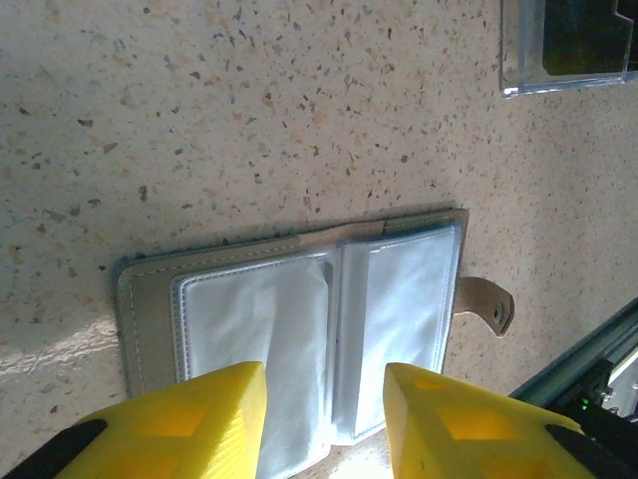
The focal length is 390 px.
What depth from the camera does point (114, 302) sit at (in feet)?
0.359

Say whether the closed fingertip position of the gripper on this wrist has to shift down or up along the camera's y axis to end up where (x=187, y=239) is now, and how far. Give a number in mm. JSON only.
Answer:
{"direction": "up", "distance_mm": 34}

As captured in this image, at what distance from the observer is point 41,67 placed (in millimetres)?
87

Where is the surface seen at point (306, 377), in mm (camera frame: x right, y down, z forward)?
(-5, 52, 147)

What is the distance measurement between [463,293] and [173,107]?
173 millimetres

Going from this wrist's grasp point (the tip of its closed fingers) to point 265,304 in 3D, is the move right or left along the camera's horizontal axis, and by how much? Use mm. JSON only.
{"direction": "left", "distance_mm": 19}

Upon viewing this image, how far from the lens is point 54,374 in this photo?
0.345 ft

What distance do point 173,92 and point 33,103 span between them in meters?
0.032

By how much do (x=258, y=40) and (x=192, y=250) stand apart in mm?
66

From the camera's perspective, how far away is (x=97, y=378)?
0.112 m

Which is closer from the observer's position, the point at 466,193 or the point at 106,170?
the point at 106,170

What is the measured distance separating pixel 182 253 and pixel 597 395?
0.491 meters

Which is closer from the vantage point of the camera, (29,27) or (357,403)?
(29,27)

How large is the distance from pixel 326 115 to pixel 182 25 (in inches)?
2.09

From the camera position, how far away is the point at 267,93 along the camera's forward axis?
12.1cm

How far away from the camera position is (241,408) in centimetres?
7.0

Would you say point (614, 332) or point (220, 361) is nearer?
point (220, 361)

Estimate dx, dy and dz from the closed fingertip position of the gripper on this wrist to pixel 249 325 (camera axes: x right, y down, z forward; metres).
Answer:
(-0.024, -0.006, 0.034)

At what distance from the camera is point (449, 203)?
0.191 m

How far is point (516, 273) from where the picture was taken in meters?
0.254

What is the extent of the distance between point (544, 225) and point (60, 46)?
0.274 meters

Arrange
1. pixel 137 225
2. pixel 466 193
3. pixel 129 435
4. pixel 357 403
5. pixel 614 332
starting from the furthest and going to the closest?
pixel 614 332
pixel 466 193
pixel 357 403
pixel 137 225
pixel 129 435

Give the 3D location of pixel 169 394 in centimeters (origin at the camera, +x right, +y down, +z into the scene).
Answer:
(-2.8, 2.9, 7.2)

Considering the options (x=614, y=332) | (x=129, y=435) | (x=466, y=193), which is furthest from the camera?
(x=614, y=332)

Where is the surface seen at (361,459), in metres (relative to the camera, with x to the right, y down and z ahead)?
(0.022, 0.116, 0.202)

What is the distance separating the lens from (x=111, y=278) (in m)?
0.107

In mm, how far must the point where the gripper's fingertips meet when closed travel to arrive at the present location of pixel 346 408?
81
